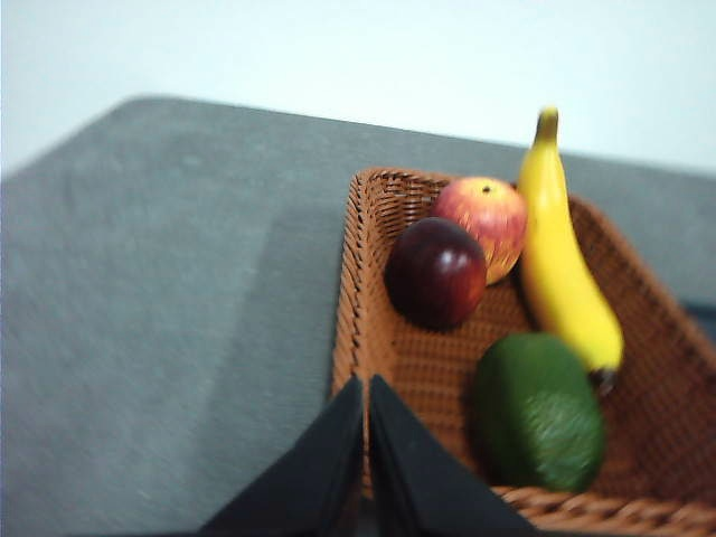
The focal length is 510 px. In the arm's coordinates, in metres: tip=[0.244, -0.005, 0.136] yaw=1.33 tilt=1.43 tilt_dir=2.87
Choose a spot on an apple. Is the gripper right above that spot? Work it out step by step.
Apple: at (483, 222)
Where the gripper would land: below the picture
Error right in the picture ≈ 0.086 m
Error up in the picture ≈ 0.218 m
Picture right, in the arm's axes = (cos(yaw), sin(yaw)) = (cos(1.33), sin(1.33)) = (0.238, 0.971)
Picture up, in the arm's axes = (-sin(yaw), cos(yaw)) = (-0.971, 0.238)
Move = error right × picture right + error up × picture up = 0.086 × (0.238, 0.971) + 0.218 × (-0.971, 0.238) = (-0.191, 0.135) m
Target = tip + move = (0.244, -0.005) + (-0.191, 0.135) = (0.053, 0.130) m
Length of the move = √((-0.191)² + 0.135²) = 0.234 m
Lined up (within 0.02 m)? 0.234 ≥ 0.02, so no
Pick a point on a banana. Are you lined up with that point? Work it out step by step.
Banana: at (564, 257)
Where the gripper would land: below the picture
Error right in the picture ≈ 0.142 m
Error up in the picture ≈ 0.207 m
Picture right, in the arm's axes = (cos(yaw), sin(yaw)) = (cos(1.33), sin(1.33)) = (0.238, 0.971)
Picture up, in the arm's axes = (-sin(yaw), cos(yaw)) = (-0.971, 0.238)
Move = error right × picture right + error up × picture up = 0.142 × (0.238, 0.971) + 0.207 × (-0.971, 0.238) = (-0.167, 0.187) m
Target = tip + move = (0.244, -0.005) + (-0.167, 0.187) = (0.077, 0.182) m
Length of the move = √((-0.167)² + 0.187²) = 0.251 m
Lined up (within 0.02 m)? 0.251 ≥ 0.02, so no
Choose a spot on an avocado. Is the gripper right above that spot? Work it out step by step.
Avocado: at (538, 412)
Where the gripper would land: below the picture
Error right in the picture ≈ 0.084 m
Error up in the picture ≈ 0.067 m
Picture right, in the arm's axes = (cos(yaw), sin(yaw)) = (cos(1.33), sin(1.33)) = (0.238, 0.971)
Picture up, in the arm's axes = (-sin(yaw), cos(yaw)) = (-0.971, 0.238)
Move = error right × picture right + error up × picture up = 0.084 × (0.238, 0.971) + 0.067 × (-0.971, 0.238) = (-0.045, 0.098) m
Target = tip + move = (0.244, -0.005) + (-0.045, 0.098) = (0.199, 0.093) m
Length of the move = √((-0.045)² + 0.098²) = 0.108 m
Lined up (within 0.02 m)? 0.108 ≥ 0.02, so no
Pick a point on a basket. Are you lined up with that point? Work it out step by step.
Basket: at (352, 291)
Where the gripper would land: below the picture
Error right in the picture ≈ 0.001 m
Error up in the picture ≈ 0.129 m
Picture right, in the arm's axes = (cos(yaw), sin(yaw)) = (cos(1.33), sin(1.33)) = (0.238, 0.971)
Picture up, in the arm's axes = (-sin(yaw), cos(yaw)) = (-0.971, 0.238)
Move = error right × picture right + error up × picture up = 0.001 × (0.238, 0.971) + 0.129 × (-0.971, 0.238) = (-0.125, 0.032) m
Target = tip + move = (0.244, -0.005) + (-0.125, 0.032) = (0.119, 0.027) m
Length of the move = √((-0.125)² + 0.032²) = 0.129 m
Lined up (within 0.02 m)? 0.129 ≥ 0.02, so no
